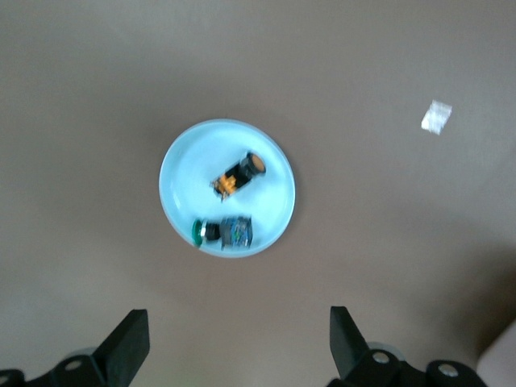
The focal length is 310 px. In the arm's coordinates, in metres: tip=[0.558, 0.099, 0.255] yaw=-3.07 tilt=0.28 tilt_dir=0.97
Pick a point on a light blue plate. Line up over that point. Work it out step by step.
Light blue plate: pixel (214, 144)
Going straight down, the gripper lands at: (287, 186)
Offset right in the image ~ -0.098 m
Offset up in the image ~ 0.051 m
Image right, in the arm's axes = (cos(yaw), sin(yaw)) = (cos(-3.07), sin(-3.07)) = (-0.997, -0.072)
Image up, in the arm's axes = (-sin(yaw), cos(yaw)) = (0.072, -0.997)
Move = offset right * image right + offset up * image up = -0.098 * (-0.997, -0.072) + 0.051 * (0.072, -0.997) = (0.101, -0.044) m
Goal = tip + move = (0.558, 0.099) + (0.101, -0.044) = (0.659, 0.055) m
Distance to move = sqrt(0.101**2 + (-0.044)**2) = 0.110 m
Lined up to begin with (within 0.02 m)? 0.110 >= 0.02, so no
